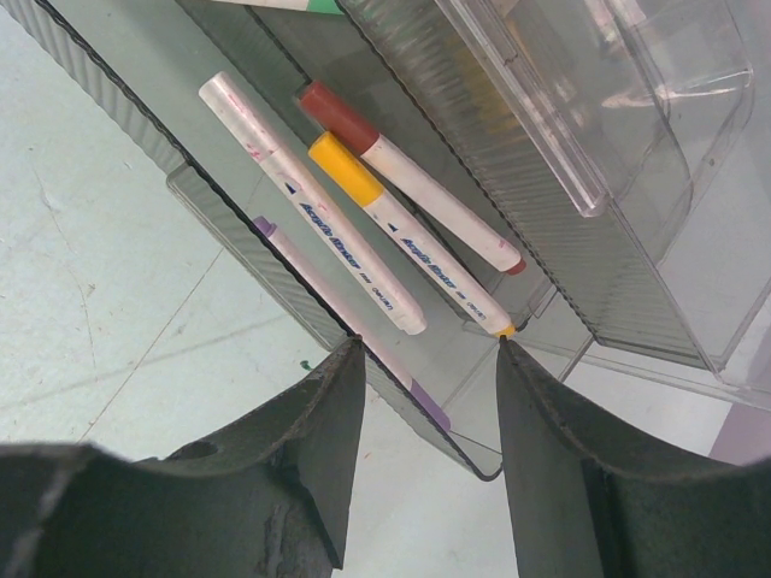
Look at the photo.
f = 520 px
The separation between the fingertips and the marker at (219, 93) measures 0.11 m.
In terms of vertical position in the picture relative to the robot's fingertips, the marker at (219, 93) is further up.
